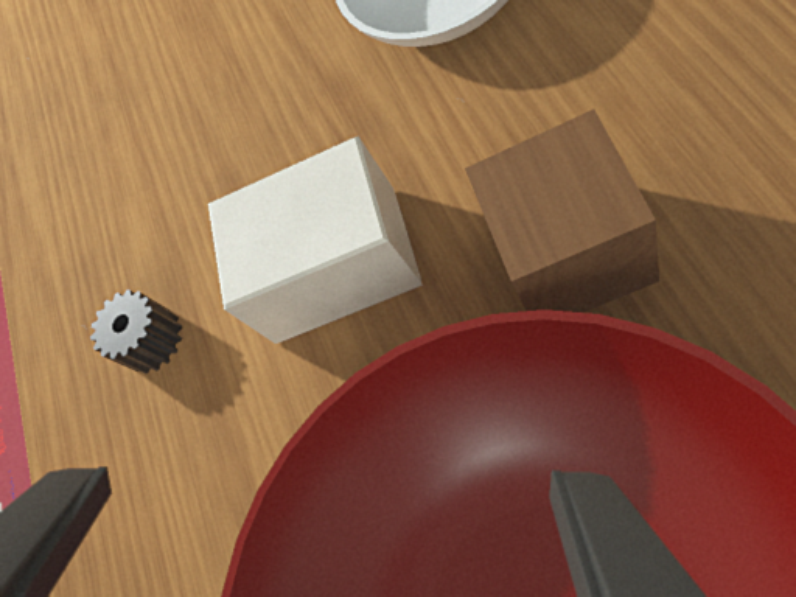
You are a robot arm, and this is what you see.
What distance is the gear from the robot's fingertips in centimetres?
About 22.4 centimeters
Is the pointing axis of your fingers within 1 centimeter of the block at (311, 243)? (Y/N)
N
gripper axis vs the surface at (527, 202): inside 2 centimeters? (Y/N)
N
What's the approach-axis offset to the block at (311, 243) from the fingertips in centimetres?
About 16.7 centimeters
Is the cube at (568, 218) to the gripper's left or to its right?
Right
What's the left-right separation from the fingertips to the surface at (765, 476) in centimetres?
Right: 10.8 centimeters
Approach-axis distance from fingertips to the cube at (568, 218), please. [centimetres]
About 13.7 centimeters
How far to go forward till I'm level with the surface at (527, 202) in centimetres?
About 14.5 centimeters
